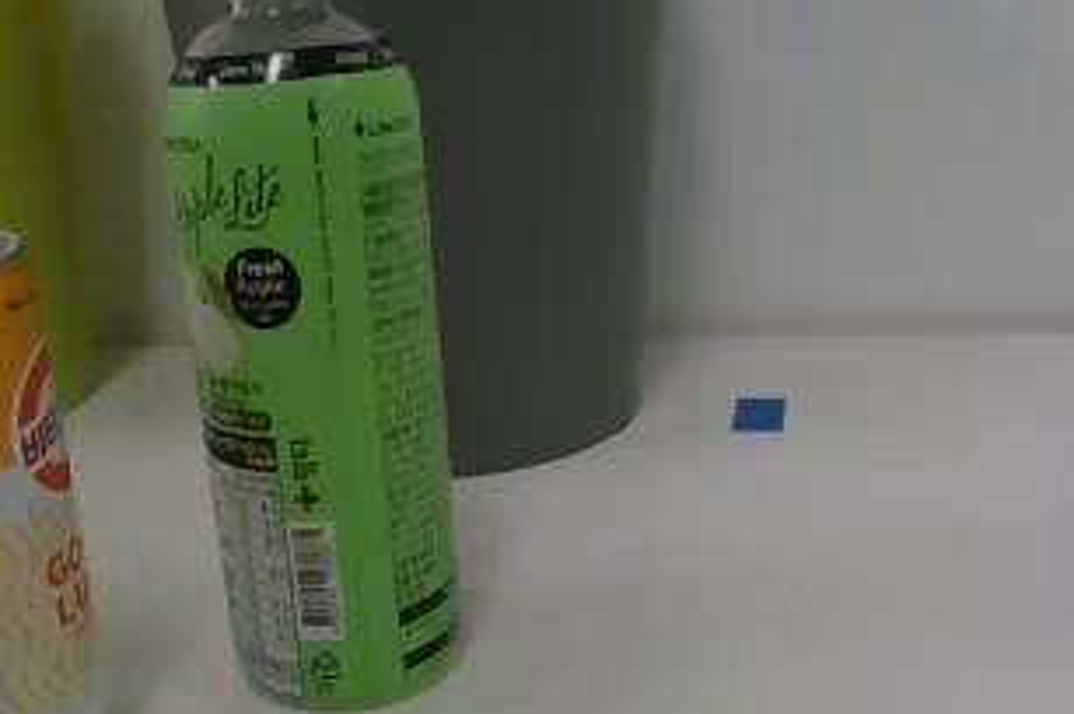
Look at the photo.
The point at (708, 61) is 123 mm above the table.
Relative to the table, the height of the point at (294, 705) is 0 mm.
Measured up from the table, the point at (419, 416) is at 77 mm.
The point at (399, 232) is 124 mm above the table.
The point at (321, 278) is 118 mm above the table.
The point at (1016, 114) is 93 mm above the table.
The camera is 195 mm above the table.
